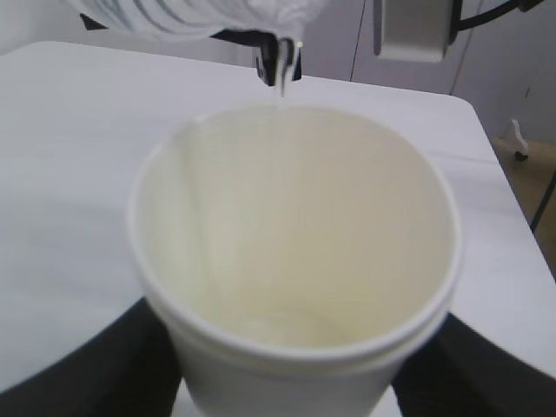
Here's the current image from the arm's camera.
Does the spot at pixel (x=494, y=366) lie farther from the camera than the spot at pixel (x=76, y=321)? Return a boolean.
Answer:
False
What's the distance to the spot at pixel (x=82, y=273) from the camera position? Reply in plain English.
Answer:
Approximately 0.250 m.
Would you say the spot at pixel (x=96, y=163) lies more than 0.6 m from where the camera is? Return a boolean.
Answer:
False
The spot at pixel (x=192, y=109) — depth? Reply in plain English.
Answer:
Close to 0.443 m.
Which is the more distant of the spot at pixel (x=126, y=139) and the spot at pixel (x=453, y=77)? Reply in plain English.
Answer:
It's the spot at pixel (x=453, y=77).
